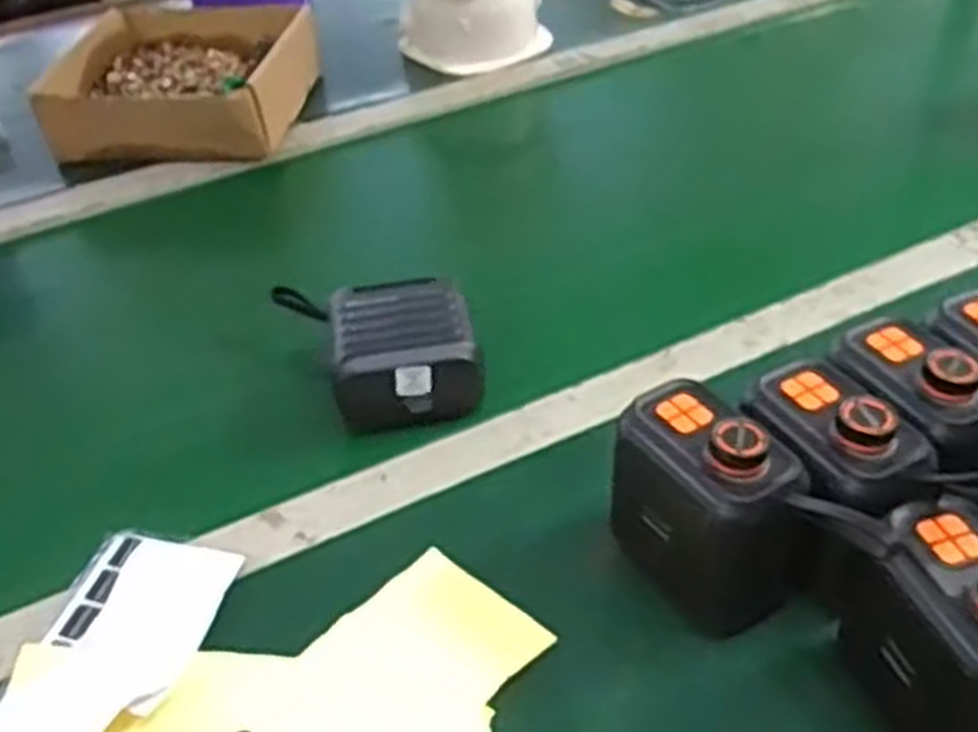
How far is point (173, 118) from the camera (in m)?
0.897
